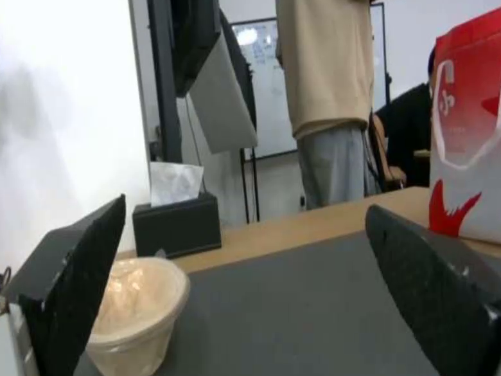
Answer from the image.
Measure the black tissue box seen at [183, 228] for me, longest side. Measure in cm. ~19.6 cm.
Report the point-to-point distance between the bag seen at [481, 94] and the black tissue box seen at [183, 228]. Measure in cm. ~56.6 cm.
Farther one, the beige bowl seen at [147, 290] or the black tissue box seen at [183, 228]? The black tissue box.
